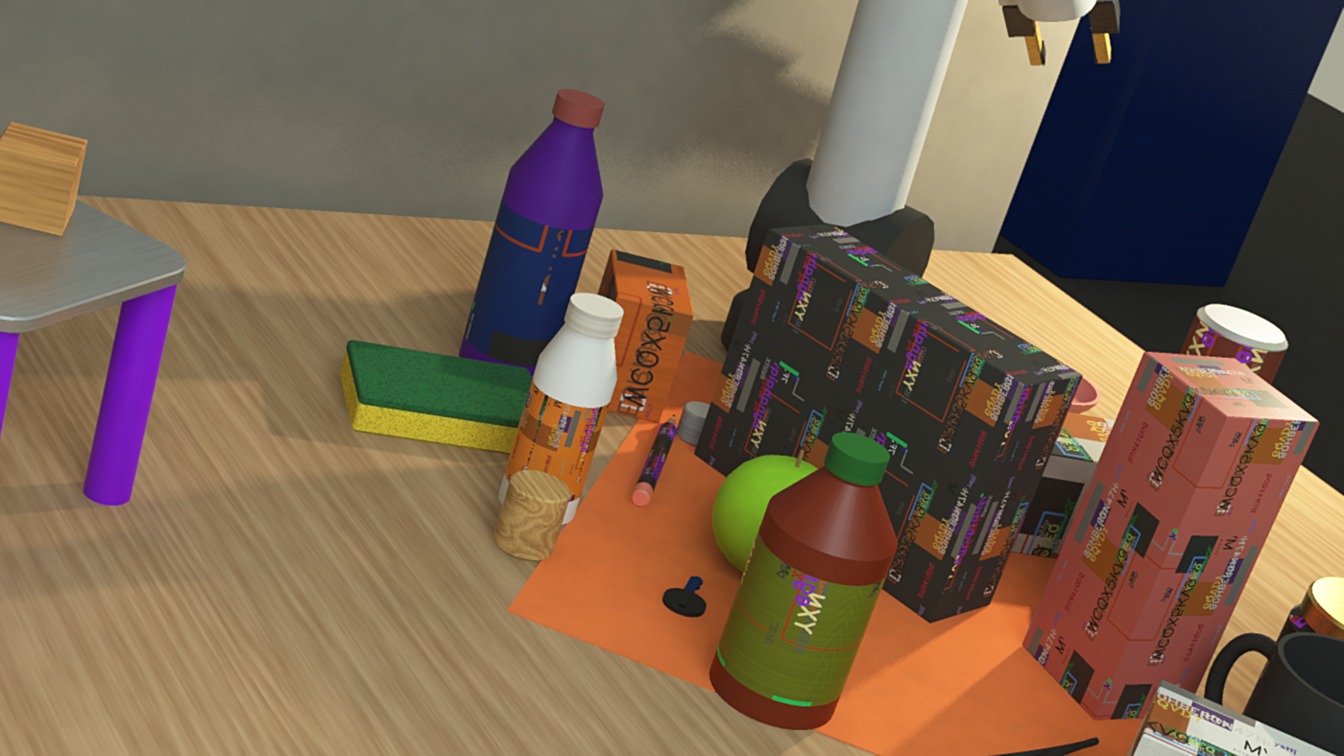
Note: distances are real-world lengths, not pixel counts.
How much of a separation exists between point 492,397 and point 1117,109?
10.124ft

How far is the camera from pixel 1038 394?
121.0 centimetres

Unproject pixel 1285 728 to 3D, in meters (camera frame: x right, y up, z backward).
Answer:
(0.310, -0.177, -1.106)

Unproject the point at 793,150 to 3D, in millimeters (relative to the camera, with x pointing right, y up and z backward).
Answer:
(100, 187, -1795)

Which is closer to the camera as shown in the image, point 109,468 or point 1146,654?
point 109,468

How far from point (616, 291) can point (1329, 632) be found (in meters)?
0.469

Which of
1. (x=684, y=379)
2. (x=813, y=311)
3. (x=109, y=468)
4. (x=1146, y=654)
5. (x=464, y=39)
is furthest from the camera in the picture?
(x=464, y=39)

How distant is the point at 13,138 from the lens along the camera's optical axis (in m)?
1.049

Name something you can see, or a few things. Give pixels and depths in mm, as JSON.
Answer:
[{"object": "key", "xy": [685, 599], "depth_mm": 1192}, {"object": "box", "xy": [1166, 531], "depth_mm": 1167}]

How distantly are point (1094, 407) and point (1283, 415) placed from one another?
1.610ft

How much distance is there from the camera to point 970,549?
1.244 metres

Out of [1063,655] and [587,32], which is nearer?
[1063,655]

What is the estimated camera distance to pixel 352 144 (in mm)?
1584

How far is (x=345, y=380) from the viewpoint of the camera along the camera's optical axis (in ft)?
4.275

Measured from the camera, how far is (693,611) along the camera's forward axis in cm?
118.2

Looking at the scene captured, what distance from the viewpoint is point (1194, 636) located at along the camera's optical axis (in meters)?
1.211

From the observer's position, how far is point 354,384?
1.274m

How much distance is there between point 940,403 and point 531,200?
0.936 feet
